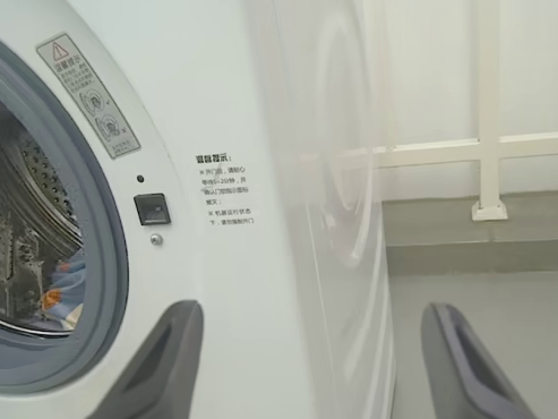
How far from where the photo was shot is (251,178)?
326mm

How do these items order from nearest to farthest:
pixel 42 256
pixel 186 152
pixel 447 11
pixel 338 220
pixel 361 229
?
pixel 186 152
pixel 338 220
pixel 361 229
pixel 42 256
pixel 447 11

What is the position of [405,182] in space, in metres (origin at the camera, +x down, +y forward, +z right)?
(-0.057, 1.189, 0.273)

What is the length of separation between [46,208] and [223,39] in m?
0.553

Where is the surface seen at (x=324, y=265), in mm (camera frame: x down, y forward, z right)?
(43, 417, 34)

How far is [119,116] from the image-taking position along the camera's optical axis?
353 millimetres

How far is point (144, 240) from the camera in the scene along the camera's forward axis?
0.388m

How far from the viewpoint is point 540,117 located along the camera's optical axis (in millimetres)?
1065

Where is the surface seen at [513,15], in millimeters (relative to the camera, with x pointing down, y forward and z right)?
(-356, 1007, 429)

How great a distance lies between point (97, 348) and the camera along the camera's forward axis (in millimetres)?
439

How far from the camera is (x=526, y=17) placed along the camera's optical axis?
1.003 metres

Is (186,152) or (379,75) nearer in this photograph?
(186,152)

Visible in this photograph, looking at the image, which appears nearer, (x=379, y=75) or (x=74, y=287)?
(x=74, y=287)

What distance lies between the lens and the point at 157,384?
82mm

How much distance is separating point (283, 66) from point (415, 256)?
0.810 m

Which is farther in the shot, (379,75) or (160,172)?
(379,75)

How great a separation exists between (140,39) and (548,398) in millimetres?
719

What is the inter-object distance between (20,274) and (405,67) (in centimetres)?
77.5

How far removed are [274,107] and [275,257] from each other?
0.300 ft

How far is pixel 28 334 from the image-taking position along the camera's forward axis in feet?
1.844

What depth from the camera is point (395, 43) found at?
1.070 metres

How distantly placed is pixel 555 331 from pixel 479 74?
48.5 centimetres

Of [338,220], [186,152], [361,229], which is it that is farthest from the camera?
[361,229]
